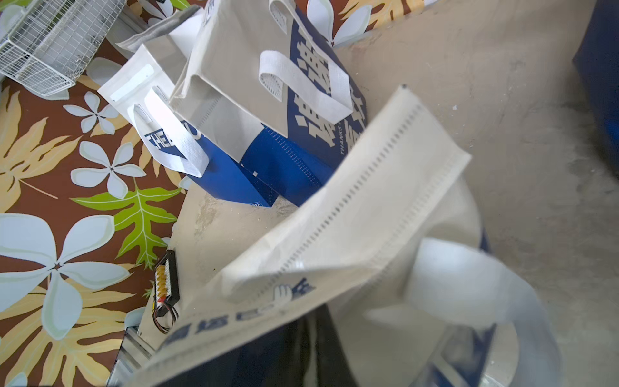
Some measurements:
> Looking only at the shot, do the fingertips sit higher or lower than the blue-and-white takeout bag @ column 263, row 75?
Lower
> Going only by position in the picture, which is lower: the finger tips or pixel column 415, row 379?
Pixel column 415, row 379
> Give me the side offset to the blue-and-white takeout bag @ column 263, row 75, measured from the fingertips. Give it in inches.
Left 1.6 inches
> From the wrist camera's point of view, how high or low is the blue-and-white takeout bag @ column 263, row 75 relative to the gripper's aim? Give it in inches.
Up 3.5 inches
